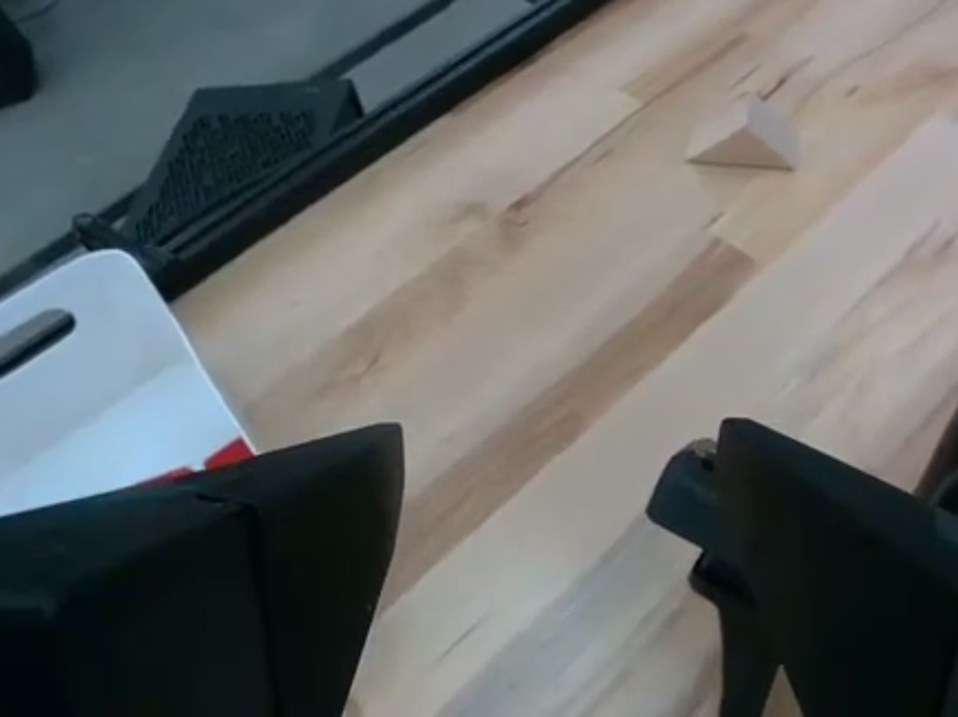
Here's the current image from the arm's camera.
Q: Give your best guess for how wide the block at [744, 138] is. Tell me briefly.
A: About 3.6 cm across.
Q: The block at [744, 138] length? Tell me briefly.
A: Roughly 5.2 cm.
Q: Can you tell how far the block at [744, 138] is from the camera? Tell me briefly.
A: Around 38.0 cm.
